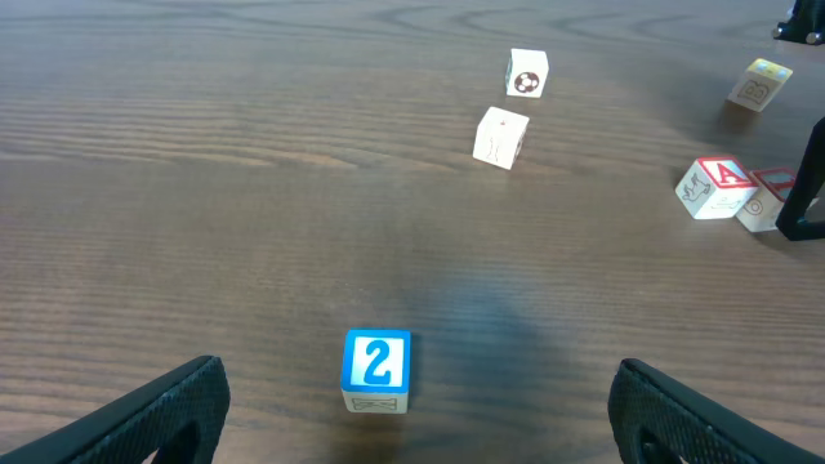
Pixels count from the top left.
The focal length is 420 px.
Input: Flicking between left and right images of a stereo camera here, which would appear to jump more: the cube at (x=766, y=76) or the block at (x=377, y=347)?
Output: the block
Input: In normalised coordinates running from -1 at the right edge to +1 at the left edge, is the cube at (x=766, y=76)'s horizontal coordinate positive or negative?
Output: negative
Input: Tallying items from right to left across the image, does the block at (x=377, y=347) get tallied before the cube at (x=766, y=76)?
Output: no
